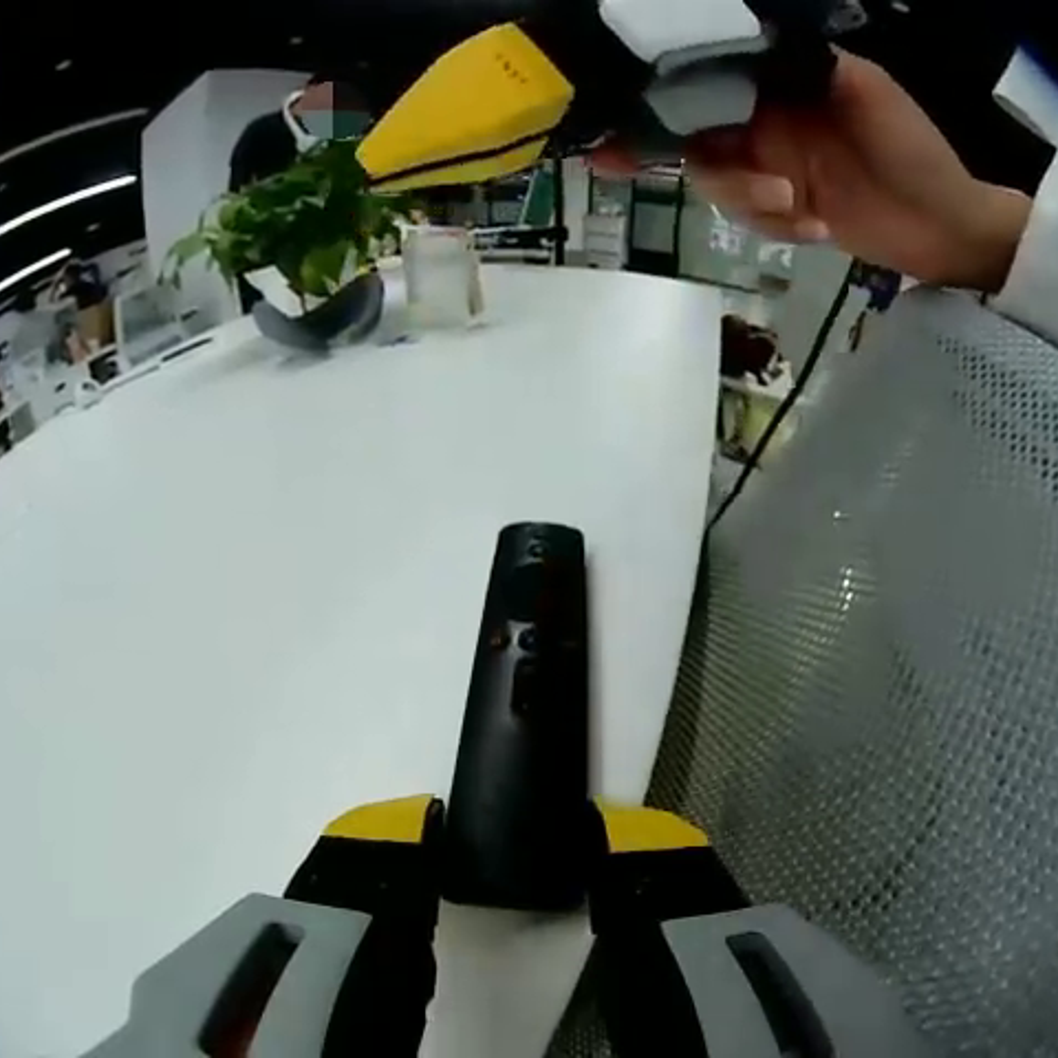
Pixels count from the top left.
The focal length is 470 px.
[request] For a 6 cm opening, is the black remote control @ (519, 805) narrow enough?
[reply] Yes
